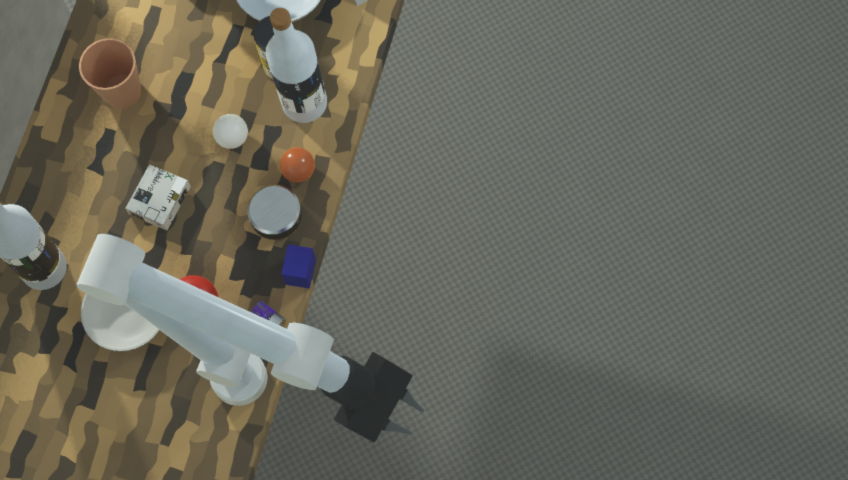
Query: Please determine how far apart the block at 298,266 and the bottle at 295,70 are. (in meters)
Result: roughly 0.30 metres
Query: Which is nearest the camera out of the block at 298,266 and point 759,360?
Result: the block at 298,266
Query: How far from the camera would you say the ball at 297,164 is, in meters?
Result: roughly 2.42 metres
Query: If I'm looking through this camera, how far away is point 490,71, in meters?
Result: roughly 3.54 metres
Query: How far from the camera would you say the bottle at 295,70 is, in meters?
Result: roughly 2.33 metres
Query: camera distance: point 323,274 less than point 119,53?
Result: no
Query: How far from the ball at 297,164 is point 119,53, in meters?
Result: roughly 0.36 metres
